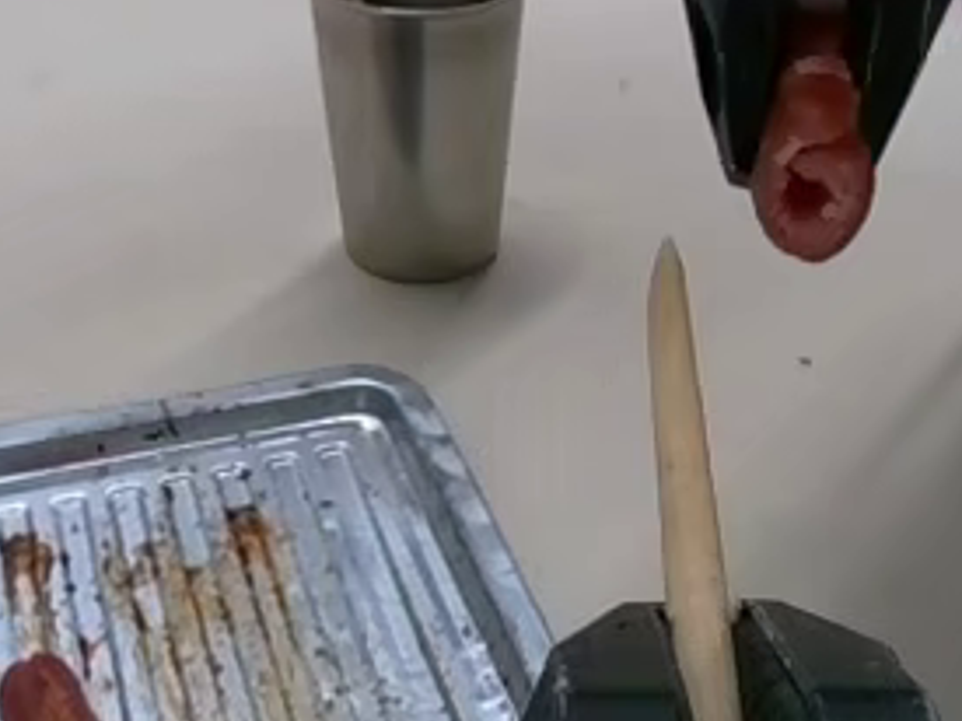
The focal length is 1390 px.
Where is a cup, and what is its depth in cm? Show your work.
Position in the image: (414, 61)
Edge pixels: (327, 103), (512, 103)
Apparent size = 512 - 327 = 185 px
Real size ≈ 5.3 cm
Depth = focal length * real size / apparent size = 1390 * 5.3 / 185 = 39.8 cm
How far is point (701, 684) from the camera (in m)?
0.089
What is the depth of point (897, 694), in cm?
7.8
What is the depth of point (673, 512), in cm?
11.4
